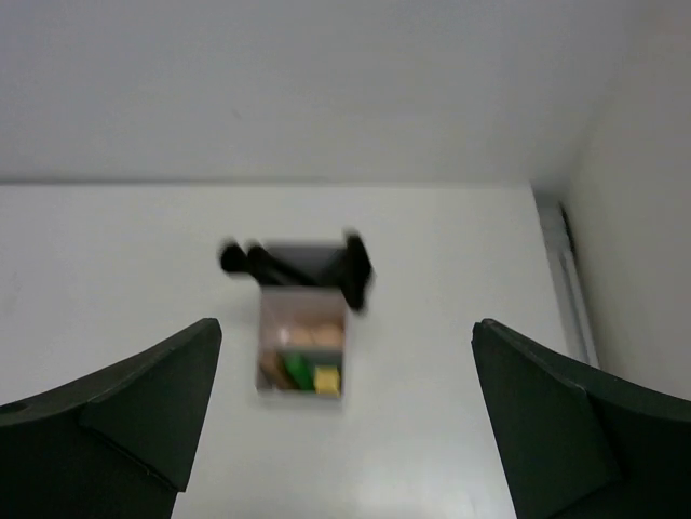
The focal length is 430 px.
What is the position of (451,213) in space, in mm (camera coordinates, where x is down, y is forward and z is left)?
(-75, 621, -144)

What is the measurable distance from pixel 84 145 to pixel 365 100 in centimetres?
43.3

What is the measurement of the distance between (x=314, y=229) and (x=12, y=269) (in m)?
0.44

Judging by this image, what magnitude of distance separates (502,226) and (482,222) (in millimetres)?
29

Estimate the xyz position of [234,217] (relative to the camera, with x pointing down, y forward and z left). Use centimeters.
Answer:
(-7.0, 63.7, 17.8)

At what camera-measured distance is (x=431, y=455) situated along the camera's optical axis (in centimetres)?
45.5

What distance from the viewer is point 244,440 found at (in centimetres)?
47.3

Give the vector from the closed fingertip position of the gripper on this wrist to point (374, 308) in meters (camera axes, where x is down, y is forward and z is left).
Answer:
(0.035, 0.400, -0.030)

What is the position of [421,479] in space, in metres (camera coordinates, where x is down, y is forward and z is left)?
(0.226, 0.444, -0.072)

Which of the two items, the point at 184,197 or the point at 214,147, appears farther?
the point at 184,197

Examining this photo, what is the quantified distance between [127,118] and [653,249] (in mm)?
670

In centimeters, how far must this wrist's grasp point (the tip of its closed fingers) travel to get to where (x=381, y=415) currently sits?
36.5

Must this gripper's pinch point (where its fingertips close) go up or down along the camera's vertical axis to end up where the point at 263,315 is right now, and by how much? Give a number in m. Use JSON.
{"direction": "down", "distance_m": 0.032}

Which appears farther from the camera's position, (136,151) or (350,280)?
(136,151)

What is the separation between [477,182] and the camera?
64.5cm

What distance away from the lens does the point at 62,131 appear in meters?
0.61

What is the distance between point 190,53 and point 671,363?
2.015 ft

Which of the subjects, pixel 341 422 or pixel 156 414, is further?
pixel 341 422

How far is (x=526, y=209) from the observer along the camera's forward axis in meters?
0.62

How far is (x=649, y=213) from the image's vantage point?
0.45 metres

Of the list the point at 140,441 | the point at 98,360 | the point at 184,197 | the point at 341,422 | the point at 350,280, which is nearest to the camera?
the point at 140,441

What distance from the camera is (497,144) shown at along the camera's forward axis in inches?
22.82

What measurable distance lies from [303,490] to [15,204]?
0.63 m

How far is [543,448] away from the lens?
96 mm

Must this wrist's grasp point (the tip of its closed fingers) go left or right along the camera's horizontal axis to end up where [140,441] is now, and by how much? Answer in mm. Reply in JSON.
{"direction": "left", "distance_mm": 44}

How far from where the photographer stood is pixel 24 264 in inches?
24.09

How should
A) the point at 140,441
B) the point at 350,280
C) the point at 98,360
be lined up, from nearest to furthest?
the point at 140,441
the point at 350,280
the point at 98,360
